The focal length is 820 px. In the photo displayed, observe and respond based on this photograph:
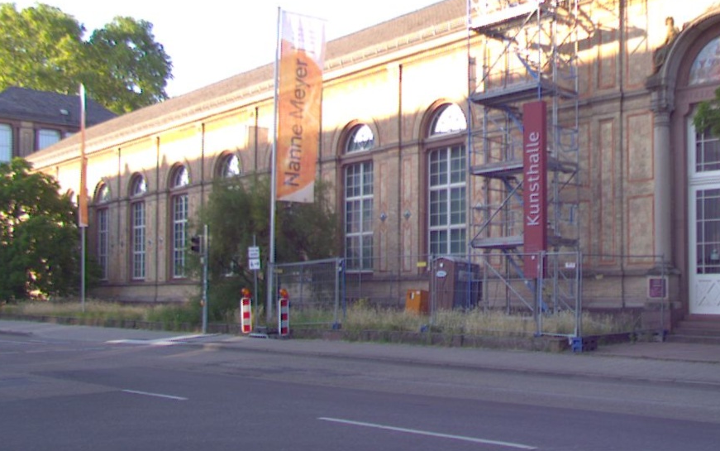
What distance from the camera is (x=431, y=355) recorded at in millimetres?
19624

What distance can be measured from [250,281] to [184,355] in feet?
22.1

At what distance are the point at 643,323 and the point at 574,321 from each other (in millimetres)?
2100

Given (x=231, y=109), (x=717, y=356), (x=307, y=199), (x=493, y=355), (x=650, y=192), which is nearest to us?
(x=717, y=356)

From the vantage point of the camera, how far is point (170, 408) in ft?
37.5

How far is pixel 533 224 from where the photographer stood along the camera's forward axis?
64.6 ft

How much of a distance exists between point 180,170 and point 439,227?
19.3m

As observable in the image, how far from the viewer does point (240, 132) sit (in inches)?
1539

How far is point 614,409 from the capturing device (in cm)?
1069

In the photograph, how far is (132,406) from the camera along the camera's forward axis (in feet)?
38.9

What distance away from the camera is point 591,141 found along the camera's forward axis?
22551 millimetres

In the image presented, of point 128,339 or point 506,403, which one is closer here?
point 506,403

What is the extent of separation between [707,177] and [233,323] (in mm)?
16081

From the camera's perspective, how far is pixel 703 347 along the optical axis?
18586 mm

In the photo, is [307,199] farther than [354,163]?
No

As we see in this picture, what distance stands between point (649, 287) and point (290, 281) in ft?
43.9

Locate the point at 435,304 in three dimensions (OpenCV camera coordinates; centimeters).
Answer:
(237, 241, 2579)

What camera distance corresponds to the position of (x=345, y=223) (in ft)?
109

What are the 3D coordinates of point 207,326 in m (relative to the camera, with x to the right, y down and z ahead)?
(-5.11, 3.38, 29.18)

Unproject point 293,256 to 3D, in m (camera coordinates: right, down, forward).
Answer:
(-2.15, 0.99, 28.11)

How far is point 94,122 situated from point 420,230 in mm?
60615

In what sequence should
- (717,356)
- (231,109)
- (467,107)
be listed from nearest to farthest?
(717,356)
(467,107)
(231,109)
